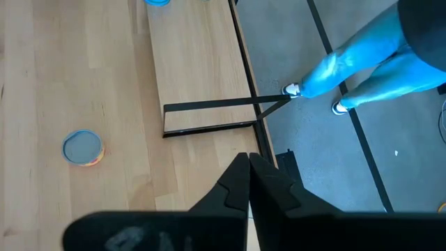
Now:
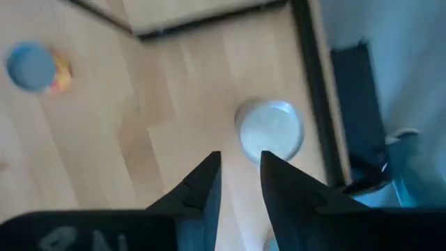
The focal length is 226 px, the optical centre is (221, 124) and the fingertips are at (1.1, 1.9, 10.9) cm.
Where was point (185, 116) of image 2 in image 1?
[184, 191]
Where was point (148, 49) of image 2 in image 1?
[165, 143]
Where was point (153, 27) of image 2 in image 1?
[177, 130]
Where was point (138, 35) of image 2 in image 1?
[164, 134]
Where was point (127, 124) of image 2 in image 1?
[139, 195]
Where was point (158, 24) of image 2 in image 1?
[181, 129]
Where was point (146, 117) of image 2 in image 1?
[156, 190]
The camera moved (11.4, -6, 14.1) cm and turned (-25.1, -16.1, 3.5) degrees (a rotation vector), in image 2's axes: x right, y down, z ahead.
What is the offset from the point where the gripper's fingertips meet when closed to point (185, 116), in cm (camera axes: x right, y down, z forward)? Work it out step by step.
Match in image 1: (184, 191)
Lens distortion: small
Without the rotation = (184, 191) rotated by (25.1, 16.1, -3.5) degrees = (250, 89)
Disparity in x = 250 − 185 = 65 px
Pixels from centre = 250 − 221 = 29 px
Depth = (focal length × move right − pixels from centre × move ahead) ÷ disparity = (226 × 11.4 − 29 × 14.1) ÷ 65 = (2576.4 − 408.9) ÷ 65 = 2167.5 ÷ 65 = 33.3 cm
Right of the camera = (x − centre x) × depth ÷ focal length = (185 − 221) × 33.3 ÷ 226 = -5.3 cm
Down from the camera = (y − centre y) × depth ÷ focal length = (116 − 124) × 33.3 ÷ 226 = -1.2 cm
From the fingertips = (right, down, depth) − fingertips = (-5.3, -1.2, 33.3) − (1.1, 1.9, 10.9) = (-6.4, -3.1, 22.4) cm
Between the fingers? no
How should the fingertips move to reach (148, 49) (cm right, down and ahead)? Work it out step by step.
Match in image 1: (165, 143)
Lens distortion: small
Without the rotation = (165, 143) rotated by (25.1, 16.1, -3.5) degrees = (227, 42)
Disparity in x = 227 − 148 = 79 px
Pixels from centre = 227 − 221 = 6 px
Depth = (focal length × move right − pixels from centre × move ahead) ÷ disparity = (226 × 11.4 − 6 × 14.1) ÷ 79 = (2576.4 − 84.6) ÷ 79 = 2491.8 ÷ 79 = 31.5 cm
Right of the camera = (x − centre x) × depth ÷ focal length = (148 − 221) × 31.5 ÷ 226 = -10.2 cm
Down from the camera = (y − centre y) × depth ÷ focal length = (49 − 124) × 31.5 ÷ 226 = -10.5 cm
From the fingertips = (right, down, depth) − fingertips = (-10.2, -10.5, 31.5) − (1.1, 1.9, 10.9) = (-11.3, -12.4, 20.6) cm
Between the fingers? no
